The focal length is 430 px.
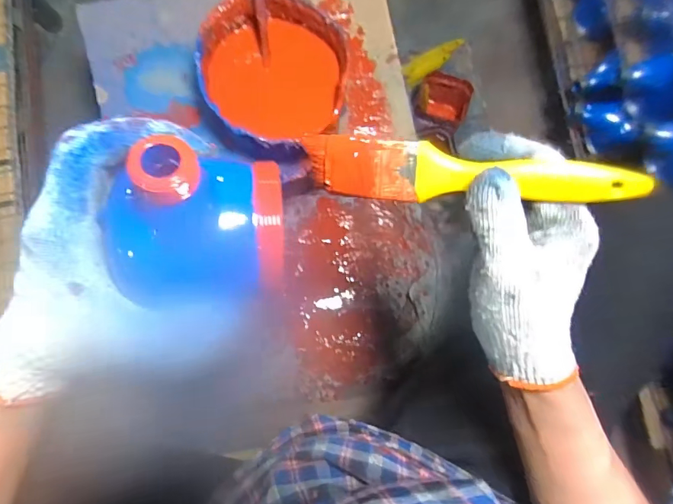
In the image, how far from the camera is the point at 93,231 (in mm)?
203

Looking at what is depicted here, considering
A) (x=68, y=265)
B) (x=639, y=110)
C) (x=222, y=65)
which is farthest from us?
(x=639, y=110)

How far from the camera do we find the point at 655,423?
600 mm

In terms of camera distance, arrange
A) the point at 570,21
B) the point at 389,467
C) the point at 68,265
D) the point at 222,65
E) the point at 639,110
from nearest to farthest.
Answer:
1. the point at 68,265
2. the point at 389,467
3. the point at 222,65
4. the point at 639,110
5. the point at 570,21

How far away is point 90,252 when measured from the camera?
0.204 metres

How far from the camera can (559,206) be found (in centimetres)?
23.4

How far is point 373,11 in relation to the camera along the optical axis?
556 millimetres

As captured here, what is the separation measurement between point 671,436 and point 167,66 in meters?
0.815

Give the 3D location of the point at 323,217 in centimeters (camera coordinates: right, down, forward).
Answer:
(-2.3, -6.1, 76.5)

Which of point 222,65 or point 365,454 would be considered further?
point 222,65

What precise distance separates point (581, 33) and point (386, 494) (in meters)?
0.773

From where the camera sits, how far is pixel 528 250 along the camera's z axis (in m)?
0.238

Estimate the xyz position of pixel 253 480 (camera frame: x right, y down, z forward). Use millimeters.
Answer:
(-70, 191, 359)

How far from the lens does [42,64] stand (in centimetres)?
77.1

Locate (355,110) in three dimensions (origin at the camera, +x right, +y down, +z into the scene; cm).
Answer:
(2.4, -18.1, 55.5)

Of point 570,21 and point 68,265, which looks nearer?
point 68,265

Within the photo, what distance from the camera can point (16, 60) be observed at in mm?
666

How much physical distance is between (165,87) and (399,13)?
23.26 inches

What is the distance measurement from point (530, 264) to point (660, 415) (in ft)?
1.756

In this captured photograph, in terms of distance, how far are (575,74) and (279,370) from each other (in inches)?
26.99

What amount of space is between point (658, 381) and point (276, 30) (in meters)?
0.671

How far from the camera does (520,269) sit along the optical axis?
0.237 metres

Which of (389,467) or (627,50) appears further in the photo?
(627,50)
